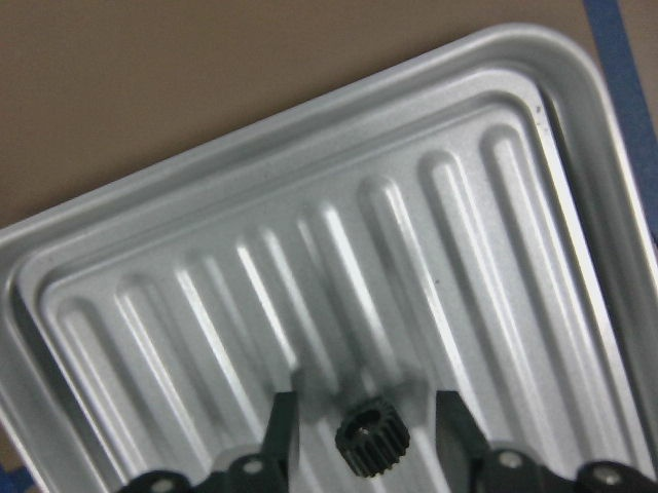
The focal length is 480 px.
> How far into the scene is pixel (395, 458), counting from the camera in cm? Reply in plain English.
Depth: 14.1 centimeters.
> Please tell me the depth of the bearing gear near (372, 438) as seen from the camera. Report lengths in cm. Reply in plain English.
The bearing gear near (372, 438) sits about 14.1 centimeters away.
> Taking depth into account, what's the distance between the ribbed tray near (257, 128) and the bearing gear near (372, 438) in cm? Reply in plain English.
About 9.6 centimeters, straight-line.
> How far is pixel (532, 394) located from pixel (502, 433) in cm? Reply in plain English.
I get 1.7 centimeters.
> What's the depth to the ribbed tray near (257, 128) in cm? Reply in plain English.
The camera is 13.4 centimeters from the ribbed tray near (257, 128).
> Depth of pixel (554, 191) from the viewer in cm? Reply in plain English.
It's 15.0 centimeters away.
